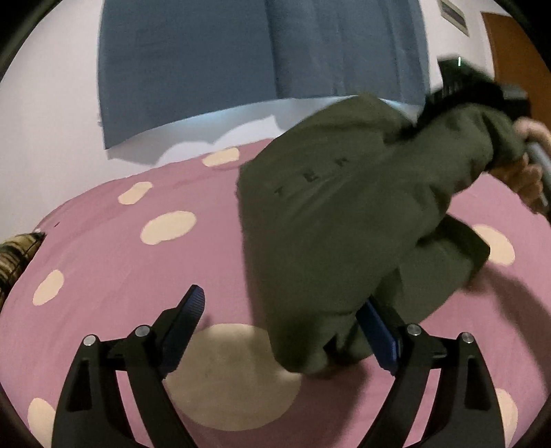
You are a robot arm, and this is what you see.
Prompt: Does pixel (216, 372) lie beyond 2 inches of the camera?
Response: yep

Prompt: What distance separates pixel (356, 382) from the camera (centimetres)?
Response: About 13 centimetres.

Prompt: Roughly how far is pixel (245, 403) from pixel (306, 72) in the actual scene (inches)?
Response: Around 34 inches, point to point.

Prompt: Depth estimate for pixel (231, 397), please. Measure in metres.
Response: The camera is 0.12 metres from pixel (231, 397).

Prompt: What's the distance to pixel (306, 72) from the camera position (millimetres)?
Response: Looks like 600 millimetres.

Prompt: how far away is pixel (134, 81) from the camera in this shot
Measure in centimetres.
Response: It's roughly 47 centimetres from the lens.

